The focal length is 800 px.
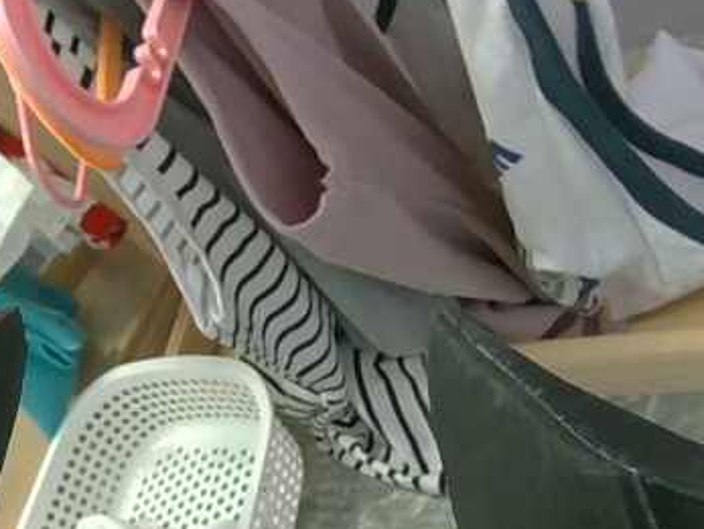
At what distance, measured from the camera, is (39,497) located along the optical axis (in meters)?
0.651

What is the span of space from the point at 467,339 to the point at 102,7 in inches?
11.45

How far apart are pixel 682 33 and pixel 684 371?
31.0cm

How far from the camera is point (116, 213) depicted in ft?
2.053

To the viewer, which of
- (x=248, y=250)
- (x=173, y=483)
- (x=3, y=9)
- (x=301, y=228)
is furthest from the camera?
(x=173, y=483)

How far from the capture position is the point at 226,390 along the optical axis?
2.100ft

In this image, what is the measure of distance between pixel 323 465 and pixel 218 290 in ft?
0.852

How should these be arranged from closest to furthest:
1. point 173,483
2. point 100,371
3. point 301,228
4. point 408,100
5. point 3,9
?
point 3,9, point 301,228, point 408,100, point 173,483, point 100,371

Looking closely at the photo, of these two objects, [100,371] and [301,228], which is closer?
[301,228]

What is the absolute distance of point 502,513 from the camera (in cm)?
10.9

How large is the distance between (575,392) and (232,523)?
0.480 m

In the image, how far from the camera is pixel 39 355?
0.666m

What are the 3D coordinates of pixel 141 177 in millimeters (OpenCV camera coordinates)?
(-104, -43, 384)

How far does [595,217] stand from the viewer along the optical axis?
387 mm

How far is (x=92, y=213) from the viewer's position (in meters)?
0.608

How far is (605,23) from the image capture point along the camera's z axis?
31.6 cm

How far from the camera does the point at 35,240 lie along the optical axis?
606 millimetres

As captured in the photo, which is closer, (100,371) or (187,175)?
(187,175)

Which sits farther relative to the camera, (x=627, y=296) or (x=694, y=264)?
(x=627, y=296)

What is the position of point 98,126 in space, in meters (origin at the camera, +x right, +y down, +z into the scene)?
(-0.079, -0.043, 0.240)

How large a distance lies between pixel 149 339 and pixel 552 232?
48.1 centimetres

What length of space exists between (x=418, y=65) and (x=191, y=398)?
335 mm

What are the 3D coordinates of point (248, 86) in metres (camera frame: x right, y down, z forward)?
(-0.048, -0.083, 0.362)
